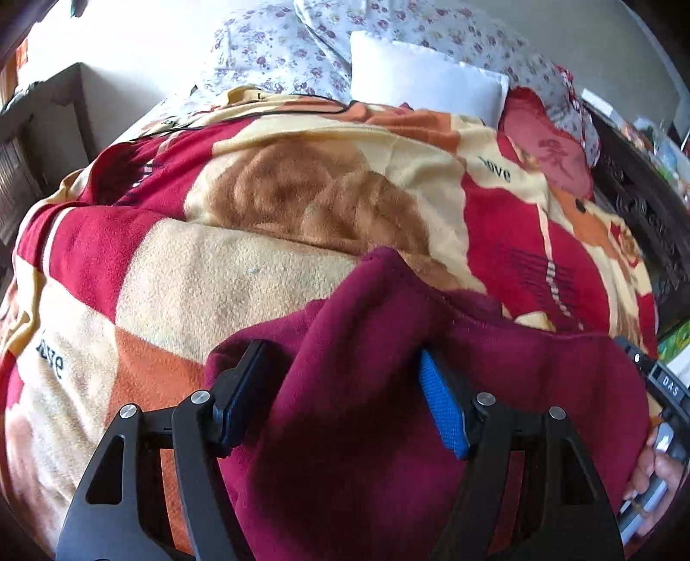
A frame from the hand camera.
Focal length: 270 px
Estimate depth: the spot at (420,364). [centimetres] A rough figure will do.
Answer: 11 centimetres
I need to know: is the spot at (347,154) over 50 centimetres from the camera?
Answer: no
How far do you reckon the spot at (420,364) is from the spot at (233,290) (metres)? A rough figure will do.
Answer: 0.10 metres
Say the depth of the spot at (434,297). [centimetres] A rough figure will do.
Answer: 12 centimetres
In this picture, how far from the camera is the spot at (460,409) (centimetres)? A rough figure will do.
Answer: 7 centimetres
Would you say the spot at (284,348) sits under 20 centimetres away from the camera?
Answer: yes
